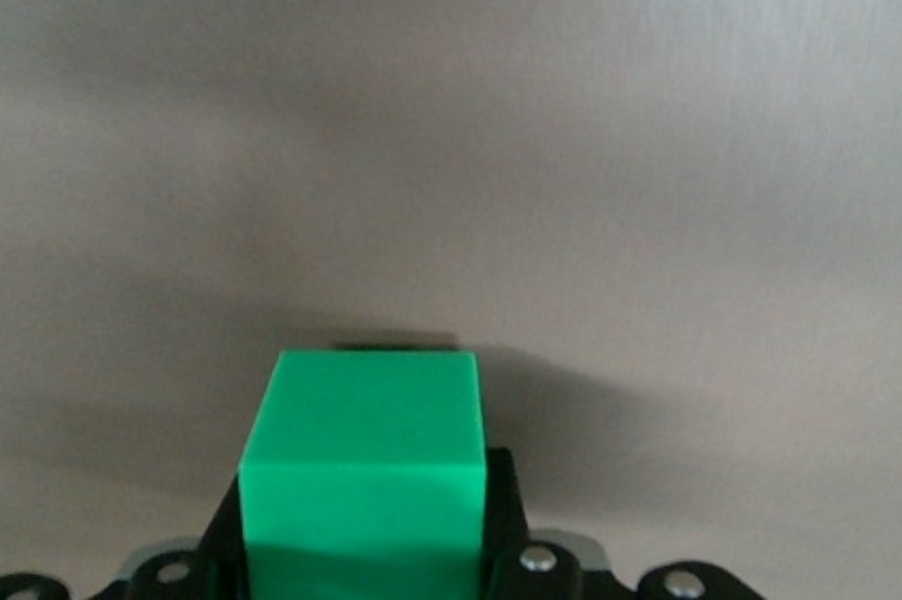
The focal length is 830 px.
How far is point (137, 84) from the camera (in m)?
0.141
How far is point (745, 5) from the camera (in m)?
0.131
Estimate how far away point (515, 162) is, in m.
0.141
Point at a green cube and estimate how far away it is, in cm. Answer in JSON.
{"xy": [364, 503], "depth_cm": 12.0}
